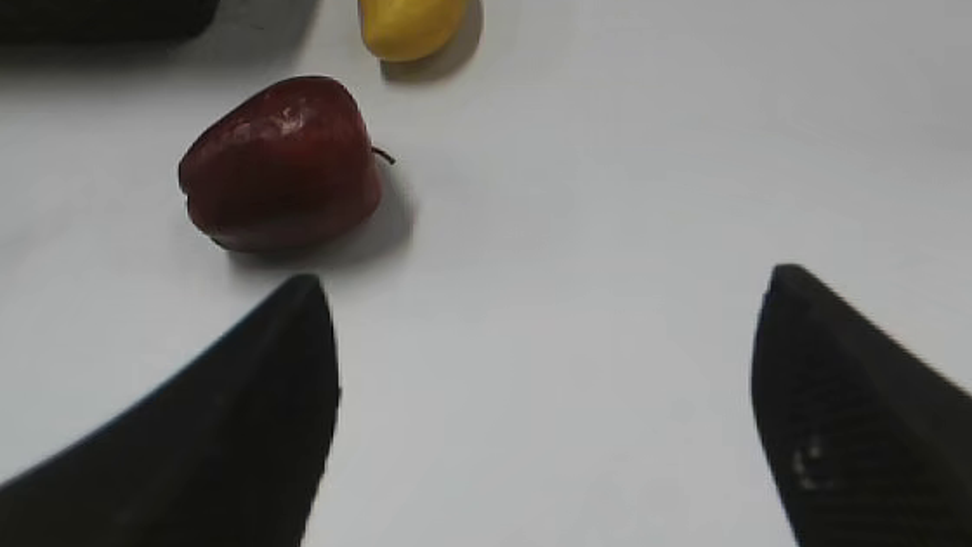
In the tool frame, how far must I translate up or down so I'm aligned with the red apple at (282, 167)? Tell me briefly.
It's 6.6 cm down.
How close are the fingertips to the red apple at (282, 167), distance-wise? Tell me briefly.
My estimate: 23.9 cm.
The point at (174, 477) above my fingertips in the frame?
No.
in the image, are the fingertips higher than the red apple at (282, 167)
No.
